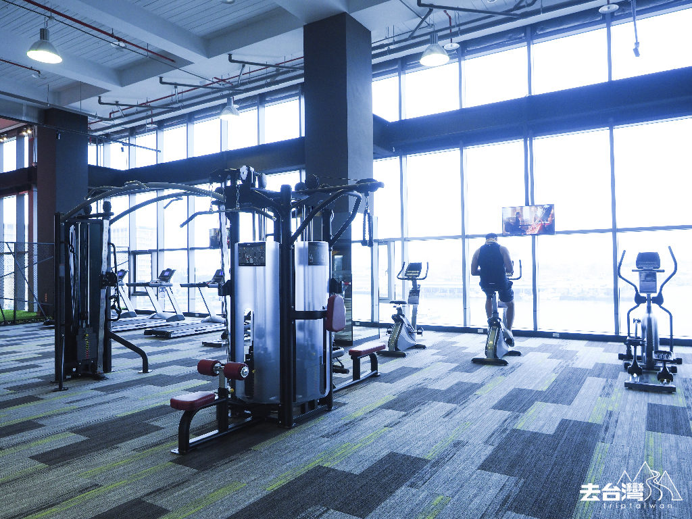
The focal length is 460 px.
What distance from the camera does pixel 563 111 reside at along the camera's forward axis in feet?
23.0

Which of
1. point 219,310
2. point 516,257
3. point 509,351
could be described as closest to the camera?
point 509,351

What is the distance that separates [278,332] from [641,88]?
6340mm

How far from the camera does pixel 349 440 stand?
10.3ft

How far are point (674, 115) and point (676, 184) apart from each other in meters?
1.00

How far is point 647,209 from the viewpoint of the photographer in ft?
22.7

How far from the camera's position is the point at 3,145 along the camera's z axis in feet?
45.4

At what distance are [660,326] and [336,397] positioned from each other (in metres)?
6.47

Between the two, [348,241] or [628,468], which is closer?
[628,468]

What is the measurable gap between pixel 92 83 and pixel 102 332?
687cm

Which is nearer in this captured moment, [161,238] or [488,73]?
[488,73]

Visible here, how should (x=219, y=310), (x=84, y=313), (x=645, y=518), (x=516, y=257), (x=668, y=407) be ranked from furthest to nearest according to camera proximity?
(x=219, y=310) > (x=516, y=257) > (x=84, y=313) > (x=668, y=407) > (x=645, y=518)

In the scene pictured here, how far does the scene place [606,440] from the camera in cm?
309

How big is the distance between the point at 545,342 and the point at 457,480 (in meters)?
5.23

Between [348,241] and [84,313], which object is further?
[348,241]

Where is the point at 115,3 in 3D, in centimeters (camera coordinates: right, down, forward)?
(-361, -403, 715)

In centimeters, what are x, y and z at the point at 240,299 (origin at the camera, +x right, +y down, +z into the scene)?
(-83, 31, 357)

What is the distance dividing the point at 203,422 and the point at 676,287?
6160 millimetres

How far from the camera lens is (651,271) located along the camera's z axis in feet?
15.9

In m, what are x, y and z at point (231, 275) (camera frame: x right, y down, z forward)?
(-0.91, 0.13, 3.60)

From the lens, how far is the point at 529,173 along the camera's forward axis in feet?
25.2

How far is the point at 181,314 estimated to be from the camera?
10250mm

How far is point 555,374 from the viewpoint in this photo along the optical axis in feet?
16.4
